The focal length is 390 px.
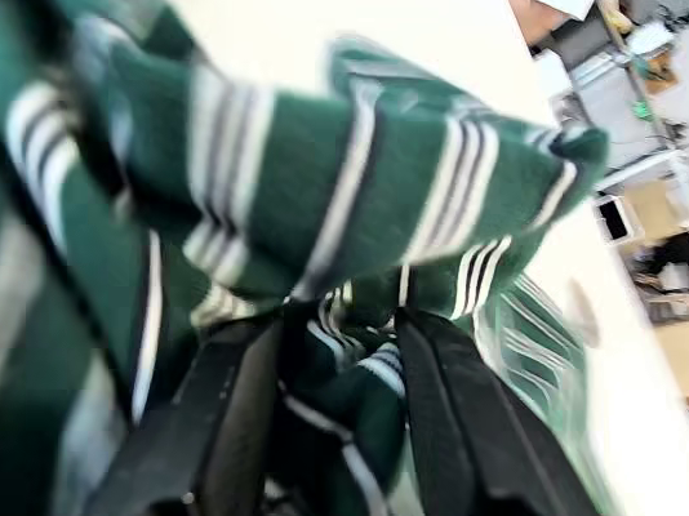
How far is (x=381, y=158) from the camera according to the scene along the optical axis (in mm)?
68

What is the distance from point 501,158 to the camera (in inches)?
2.94

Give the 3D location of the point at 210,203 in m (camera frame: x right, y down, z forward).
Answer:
(-0.024, -0.010, 0.071)

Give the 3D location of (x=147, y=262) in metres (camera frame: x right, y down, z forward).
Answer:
(-0.035, 0.001, 0.070)

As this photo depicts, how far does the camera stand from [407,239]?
0.077m

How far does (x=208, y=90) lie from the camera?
0.065 meters

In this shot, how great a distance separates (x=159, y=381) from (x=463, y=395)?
0.169 feet

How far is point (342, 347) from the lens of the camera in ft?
0.290

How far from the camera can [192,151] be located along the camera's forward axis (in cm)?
6.7

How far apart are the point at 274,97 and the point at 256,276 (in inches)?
1.31

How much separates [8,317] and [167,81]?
0.046m

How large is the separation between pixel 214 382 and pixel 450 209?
5.3cm

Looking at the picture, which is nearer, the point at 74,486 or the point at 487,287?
the point at 74,486

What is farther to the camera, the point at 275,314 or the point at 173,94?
the point at 275,314

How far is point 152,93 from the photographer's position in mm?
66

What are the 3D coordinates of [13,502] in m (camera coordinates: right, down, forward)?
(-0.051, 0.038, 0.059)

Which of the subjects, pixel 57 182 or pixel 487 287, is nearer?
pixel 57 182

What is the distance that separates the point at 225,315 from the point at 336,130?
4.1 cm

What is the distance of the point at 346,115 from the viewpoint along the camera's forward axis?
6.6cm

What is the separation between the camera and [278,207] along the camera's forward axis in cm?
7.1
